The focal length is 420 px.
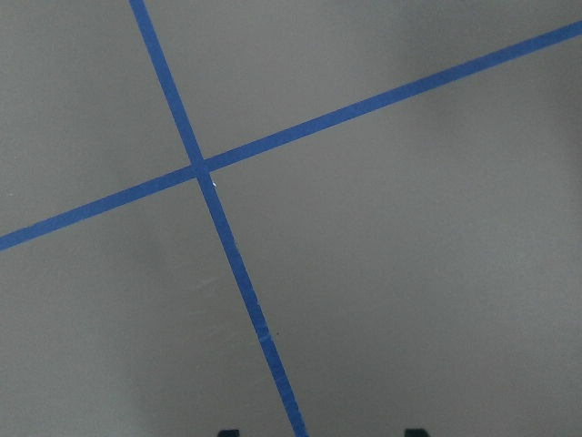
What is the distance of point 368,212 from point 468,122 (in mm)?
103

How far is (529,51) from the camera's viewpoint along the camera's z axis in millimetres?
322

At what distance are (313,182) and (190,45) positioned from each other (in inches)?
5.44

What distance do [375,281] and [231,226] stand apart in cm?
11.8

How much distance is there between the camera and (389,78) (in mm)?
321

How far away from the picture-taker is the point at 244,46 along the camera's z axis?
0.318m

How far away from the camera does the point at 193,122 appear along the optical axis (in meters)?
0.319

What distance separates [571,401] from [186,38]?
410 millimetres

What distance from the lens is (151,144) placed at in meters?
0.320

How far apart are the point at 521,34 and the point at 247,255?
0.883 feet

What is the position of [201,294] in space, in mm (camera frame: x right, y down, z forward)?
(-69, 57, 324)

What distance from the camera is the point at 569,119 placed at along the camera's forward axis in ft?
1.062

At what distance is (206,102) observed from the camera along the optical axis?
0.319 meters

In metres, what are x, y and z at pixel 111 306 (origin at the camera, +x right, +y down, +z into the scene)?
(-0.138, 0.066, 0.323)

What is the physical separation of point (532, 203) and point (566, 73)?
103 mm

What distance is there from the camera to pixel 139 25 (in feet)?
1.038

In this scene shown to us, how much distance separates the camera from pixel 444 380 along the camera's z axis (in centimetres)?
32.8

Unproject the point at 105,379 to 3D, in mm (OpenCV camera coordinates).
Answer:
(-143, 123, 325)
